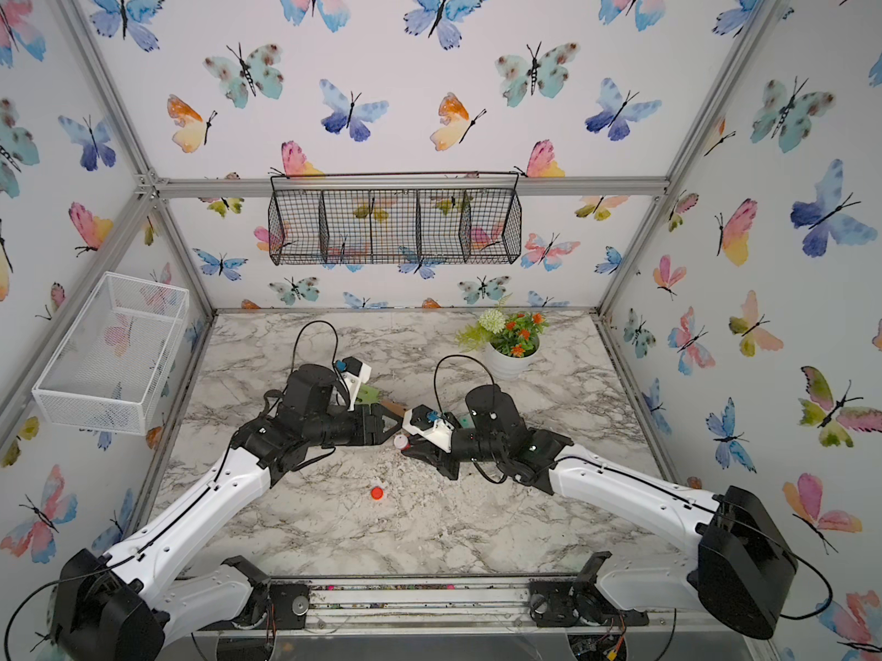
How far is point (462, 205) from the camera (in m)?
0.97
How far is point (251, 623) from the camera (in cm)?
66.5
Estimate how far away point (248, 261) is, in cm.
114.5
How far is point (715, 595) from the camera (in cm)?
43.6
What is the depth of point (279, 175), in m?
0.95
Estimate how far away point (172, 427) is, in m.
1.05
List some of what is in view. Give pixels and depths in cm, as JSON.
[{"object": "potted flower plant", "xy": [509, 340], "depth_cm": 99.7}]
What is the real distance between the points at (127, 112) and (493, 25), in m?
0.73
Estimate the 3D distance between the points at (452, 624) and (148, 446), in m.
0.77
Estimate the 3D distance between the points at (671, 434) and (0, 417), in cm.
128.3
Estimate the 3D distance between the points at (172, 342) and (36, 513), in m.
0.35
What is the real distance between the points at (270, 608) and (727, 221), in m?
1.14
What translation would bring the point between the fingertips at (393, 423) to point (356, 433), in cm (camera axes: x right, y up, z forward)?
-6.1, -0.1, -8.3
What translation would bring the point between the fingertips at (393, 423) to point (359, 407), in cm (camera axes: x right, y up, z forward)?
-5.6, 4.1, -8.7
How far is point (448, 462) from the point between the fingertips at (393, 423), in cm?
11.9
